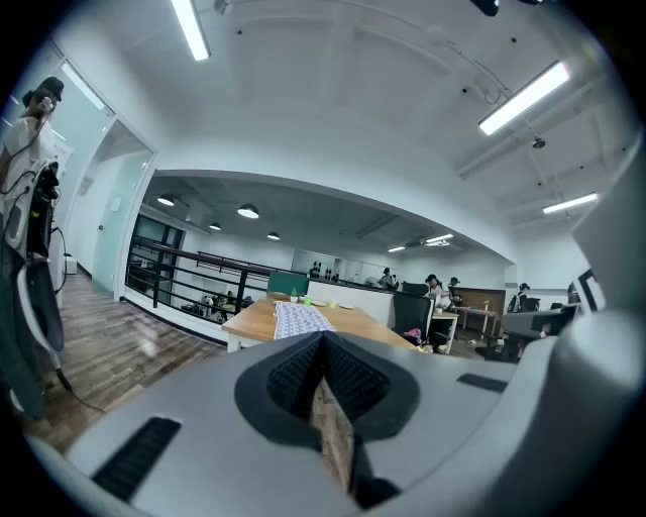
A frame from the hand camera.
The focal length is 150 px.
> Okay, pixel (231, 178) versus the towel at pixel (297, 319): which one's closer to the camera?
towel at pixel (297, 319)
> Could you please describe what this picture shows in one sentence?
A wide fisheye view, with grey gripper parts in the foreground, shows an office-like room with desks, several people, a dark railing and bright ceiling lights.
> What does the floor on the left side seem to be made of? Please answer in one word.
Wood
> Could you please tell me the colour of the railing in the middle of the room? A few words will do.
Black or very dark
